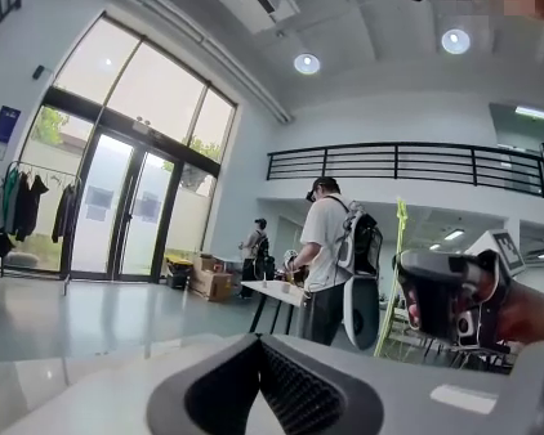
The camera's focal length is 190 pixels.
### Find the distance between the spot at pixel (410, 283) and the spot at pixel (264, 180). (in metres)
4.95 m.

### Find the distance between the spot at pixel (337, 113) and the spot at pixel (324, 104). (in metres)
0.49 m.

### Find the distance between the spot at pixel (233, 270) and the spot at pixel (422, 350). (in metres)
3.62 m.

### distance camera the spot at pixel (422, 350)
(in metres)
2.19 m.

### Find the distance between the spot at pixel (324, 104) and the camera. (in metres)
4.58 m.

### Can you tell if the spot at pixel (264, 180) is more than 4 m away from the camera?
Yes.

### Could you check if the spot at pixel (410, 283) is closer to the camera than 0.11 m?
No.

